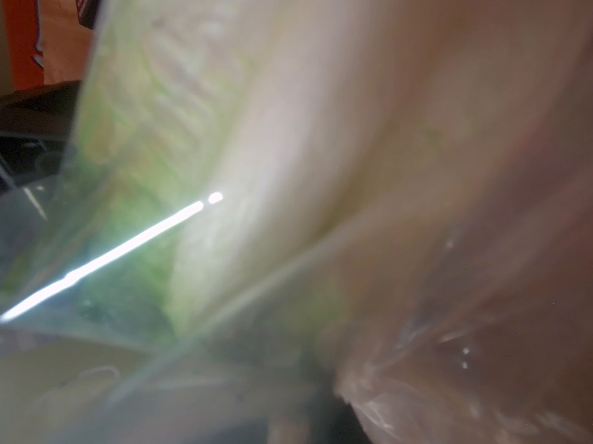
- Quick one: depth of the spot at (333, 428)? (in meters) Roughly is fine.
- Estimated at 0.06 m.
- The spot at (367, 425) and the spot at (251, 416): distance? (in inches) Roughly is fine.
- It comes to 1 in.
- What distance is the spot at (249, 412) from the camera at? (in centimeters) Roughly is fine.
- Roughly 7 cm from the viewpoint.
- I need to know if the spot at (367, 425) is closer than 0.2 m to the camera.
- Yes
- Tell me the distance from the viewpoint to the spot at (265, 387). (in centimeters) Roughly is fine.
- 7 cm.
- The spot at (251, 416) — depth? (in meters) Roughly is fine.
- Estimated at 0.07 m.
